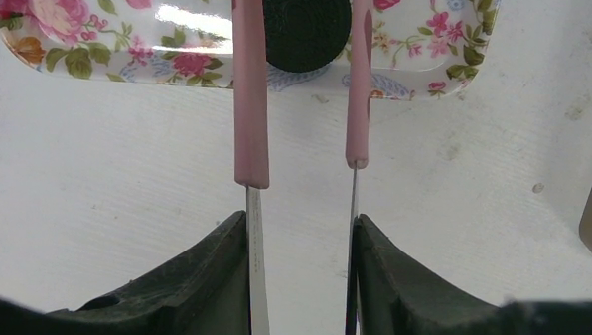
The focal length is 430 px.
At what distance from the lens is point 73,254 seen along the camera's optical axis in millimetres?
274

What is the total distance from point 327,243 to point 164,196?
0.328ft

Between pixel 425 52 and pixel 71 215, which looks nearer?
pixel 425 52

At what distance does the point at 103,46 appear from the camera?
206 mm

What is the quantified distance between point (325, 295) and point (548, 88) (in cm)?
18.2

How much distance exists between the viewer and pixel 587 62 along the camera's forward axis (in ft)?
0.666

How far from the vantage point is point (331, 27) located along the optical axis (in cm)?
18.5

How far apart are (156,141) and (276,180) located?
0.222 ft

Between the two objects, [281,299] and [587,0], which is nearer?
[587,0]

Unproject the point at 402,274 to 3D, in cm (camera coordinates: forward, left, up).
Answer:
(8.8, -2.2, -2.2)

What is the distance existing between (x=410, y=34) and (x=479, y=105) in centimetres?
5.4

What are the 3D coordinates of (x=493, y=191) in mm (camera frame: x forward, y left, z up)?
(241, -114, -14)

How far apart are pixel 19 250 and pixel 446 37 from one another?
27.8 centimetres

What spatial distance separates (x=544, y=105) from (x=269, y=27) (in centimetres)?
14.5

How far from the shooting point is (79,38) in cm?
20.4

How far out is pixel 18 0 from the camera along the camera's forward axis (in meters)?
0.192

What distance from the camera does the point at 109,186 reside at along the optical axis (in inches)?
9.77

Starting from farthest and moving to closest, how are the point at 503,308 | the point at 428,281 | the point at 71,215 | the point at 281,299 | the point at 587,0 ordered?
the point at 281,299
the point at 71,215
the point at 587,0
the point at 428,281
the point at 503,308

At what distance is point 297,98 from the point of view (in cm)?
21.8

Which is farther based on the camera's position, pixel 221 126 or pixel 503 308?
pixel 221 126

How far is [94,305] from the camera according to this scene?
0.241 feet

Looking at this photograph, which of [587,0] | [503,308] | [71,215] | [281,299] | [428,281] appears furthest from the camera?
[281,299]

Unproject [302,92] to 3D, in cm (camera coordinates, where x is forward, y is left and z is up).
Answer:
(21.6, -0.4, 3.7)
